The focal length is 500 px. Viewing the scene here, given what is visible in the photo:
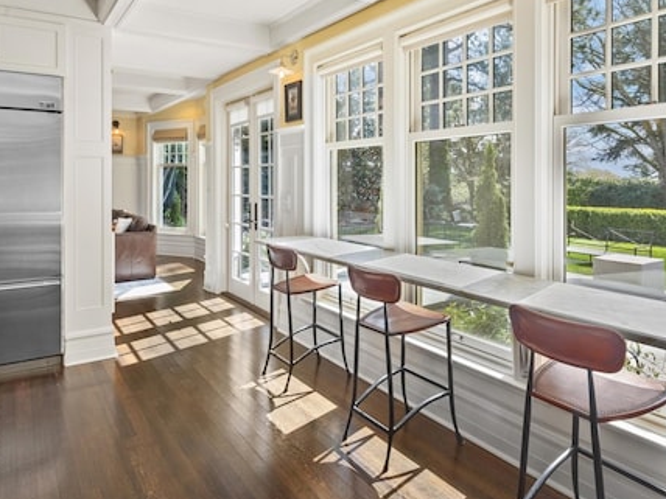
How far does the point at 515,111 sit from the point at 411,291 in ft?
4.62

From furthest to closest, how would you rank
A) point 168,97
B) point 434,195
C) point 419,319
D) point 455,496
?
point 168,97 → point 434,195 → point 419,319 → point 455,496

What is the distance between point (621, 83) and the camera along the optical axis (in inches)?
83.4

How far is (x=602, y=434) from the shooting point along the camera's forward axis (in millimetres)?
2078

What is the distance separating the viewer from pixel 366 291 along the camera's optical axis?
2.53 metres

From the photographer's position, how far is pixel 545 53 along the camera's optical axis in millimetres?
2341

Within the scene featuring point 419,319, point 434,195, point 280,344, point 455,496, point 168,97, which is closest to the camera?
point 455,496

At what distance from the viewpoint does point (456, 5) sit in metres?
2.77

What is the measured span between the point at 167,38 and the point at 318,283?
2.47m

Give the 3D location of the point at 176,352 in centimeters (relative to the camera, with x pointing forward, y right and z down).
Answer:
(411, -125, 82)

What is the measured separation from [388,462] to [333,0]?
313 centimetres

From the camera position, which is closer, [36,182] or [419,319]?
[419,319]

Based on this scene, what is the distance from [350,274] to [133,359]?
219cm

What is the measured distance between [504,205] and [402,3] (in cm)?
150

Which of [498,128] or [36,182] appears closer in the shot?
[498,128]

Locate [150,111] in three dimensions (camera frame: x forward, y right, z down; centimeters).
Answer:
(883, -323, -247)

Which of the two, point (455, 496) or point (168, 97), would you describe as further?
point (168, 97)

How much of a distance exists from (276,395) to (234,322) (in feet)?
5.77

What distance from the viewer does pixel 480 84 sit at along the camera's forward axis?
2789mm

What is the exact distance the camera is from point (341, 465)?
246cm

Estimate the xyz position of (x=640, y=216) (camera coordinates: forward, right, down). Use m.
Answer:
(2.11, 1.35, -0.14)

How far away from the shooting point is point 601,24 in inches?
85.9

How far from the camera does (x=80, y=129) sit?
3.76 metres
